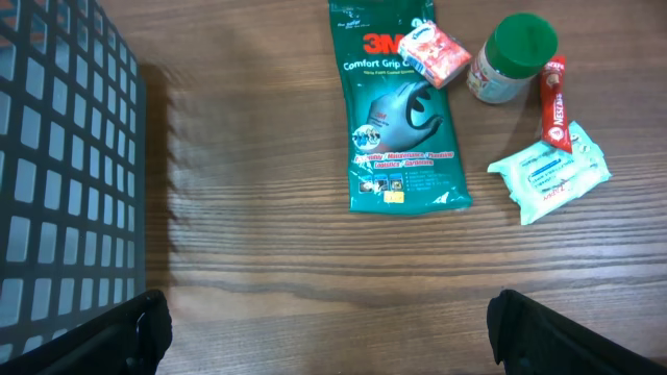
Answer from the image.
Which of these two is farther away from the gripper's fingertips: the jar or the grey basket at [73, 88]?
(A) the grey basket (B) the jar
(B)
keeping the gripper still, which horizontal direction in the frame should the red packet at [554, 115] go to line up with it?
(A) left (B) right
(A)
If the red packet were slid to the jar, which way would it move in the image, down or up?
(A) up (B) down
(A)
